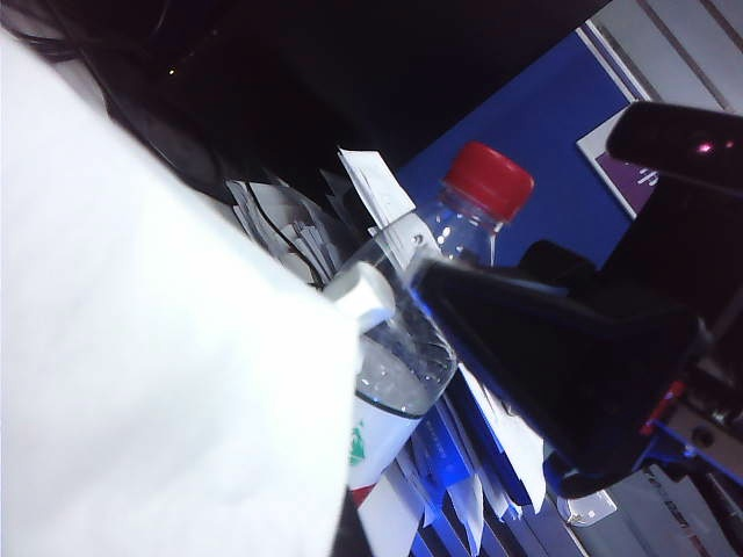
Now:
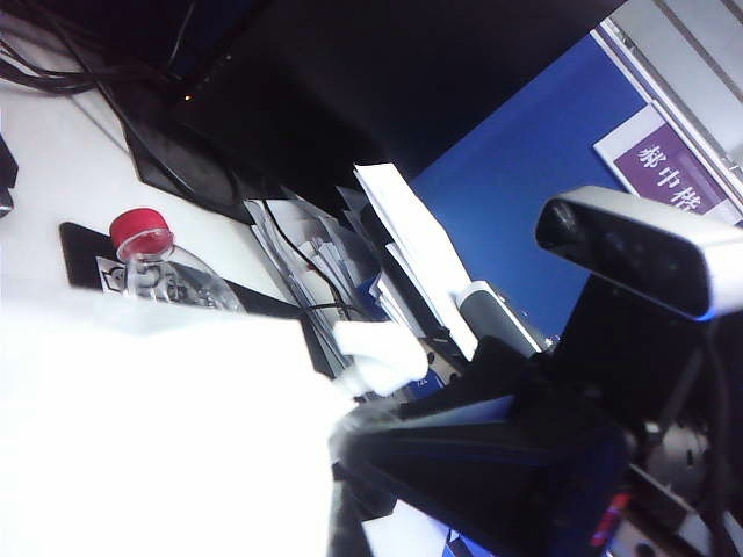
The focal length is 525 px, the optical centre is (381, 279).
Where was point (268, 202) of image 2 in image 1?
[251, 184]
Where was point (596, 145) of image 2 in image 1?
[579, 142]
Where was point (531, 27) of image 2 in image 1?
[517, 20]
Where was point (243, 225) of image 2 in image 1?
[225, 205]
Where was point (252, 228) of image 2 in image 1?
[234, 208]
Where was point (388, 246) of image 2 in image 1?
[369, 229]
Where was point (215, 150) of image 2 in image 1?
[198, 129]
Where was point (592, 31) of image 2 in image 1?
[578, 29]
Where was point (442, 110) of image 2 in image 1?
[428, 100]
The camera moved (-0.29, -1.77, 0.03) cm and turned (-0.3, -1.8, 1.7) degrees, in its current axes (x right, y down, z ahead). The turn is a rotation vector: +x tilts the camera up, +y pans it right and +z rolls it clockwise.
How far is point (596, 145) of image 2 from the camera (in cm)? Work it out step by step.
Match in image 1: (579, 142)
Lens distortion: small
Corrected for the turn = (579, 142) rotated by (0.3, 1.8, -1.7) degrees = (594, 131)
Disparity in y = 131 - 145 = -14 px
Pixels from centre = 131 - 279 = -148 px
Depth = (focal length * move down - pixels from centre * move ahead) / disparity = (525 * (-1.77) - (-148) * 0.03) / (-14) = (-929.25 - (-4.44)) / (-14) = -924.81 / (-14) = 66.1 cm
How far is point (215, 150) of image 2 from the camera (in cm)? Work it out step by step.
Match in image 1: (198, 129)
Lens distortion: small
Corrected for the turn = (198, 129) rotated by (0.3, 1.8, -1.7) degrees = (212, 133)
Disparity in y = 133 - 150 = -17 px
Pixels from centre = 133 - 279 = -146 px
Depth = (focal length * move down - pixels from centre * move ahead) / disparity = (525 * (-1.77) - (-146) * 0.03) / (-17) = (-929.25 - (-4.38)) / (-17) = -924.87 / (-17) = 54.4 cm
